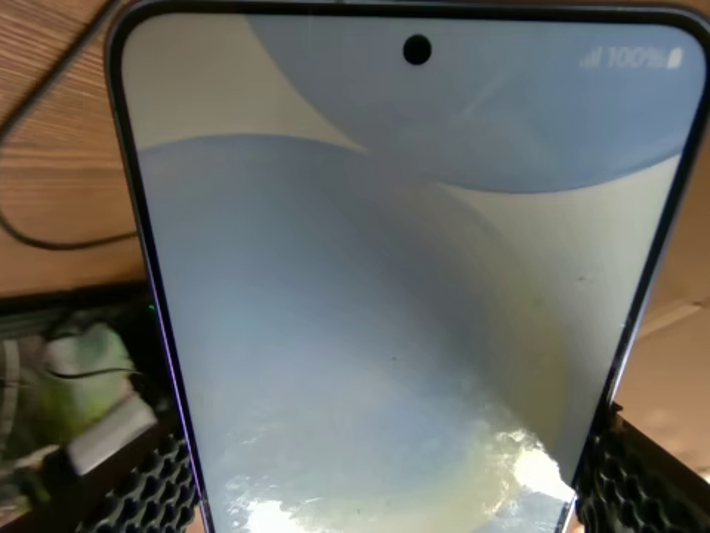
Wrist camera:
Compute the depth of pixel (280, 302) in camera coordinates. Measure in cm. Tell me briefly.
The range from the camera to pixel (280, 302) is 7.4 cm.

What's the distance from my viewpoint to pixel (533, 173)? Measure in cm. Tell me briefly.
Measured from the camera, pixel (533, 173) is 6.2 cm away.

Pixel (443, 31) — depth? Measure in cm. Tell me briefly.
The z-distance from the camera to pixel (443, 31) is 5.6 cm.

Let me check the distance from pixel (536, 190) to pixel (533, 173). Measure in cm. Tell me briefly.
Measured in 3D, the distance from pixel (536, 190) to pixel (533, 173) is 0.2 cm.

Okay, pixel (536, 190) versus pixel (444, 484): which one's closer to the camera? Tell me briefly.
Between pixel (444, 484) and pixel (536, 190), the nearer to the camera turns out to be pixel (536, 190).

